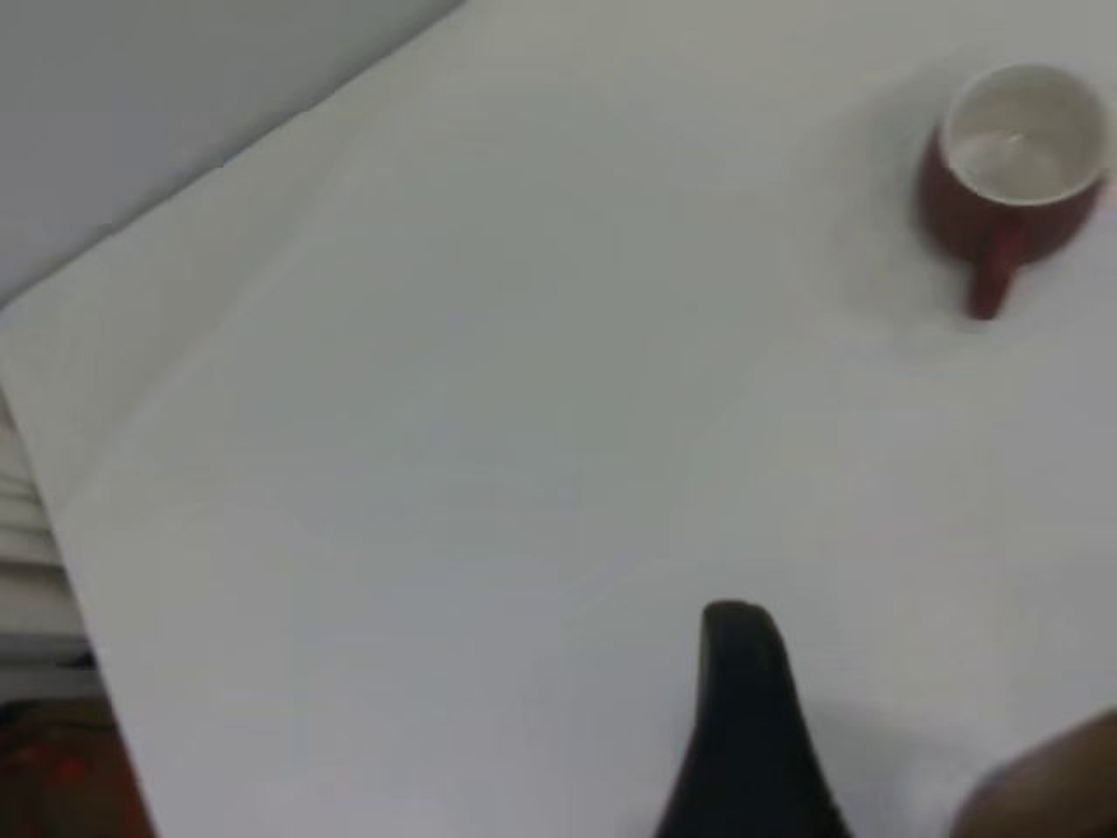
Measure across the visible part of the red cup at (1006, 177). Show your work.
Actual size ≈ 9.1 cm
Endpoints: (946, 118), (1069, 239)
Size in the image = √((1069 - 946)² + (239 - 118)²) = 173 px
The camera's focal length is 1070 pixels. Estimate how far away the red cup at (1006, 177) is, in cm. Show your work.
Depth = focal length · actual size / size in the image = 1070 · 9.1 / 173 = 56.3 cm
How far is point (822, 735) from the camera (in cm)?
57.9
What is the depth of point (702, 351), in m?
0.63
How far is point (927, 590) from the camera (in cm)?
58.0
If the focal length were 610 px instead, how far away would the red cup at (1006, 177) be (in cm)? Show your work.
Depth = focal length · actual size / size in the image = 610 · 9.1 / 173 = 32.1 cm
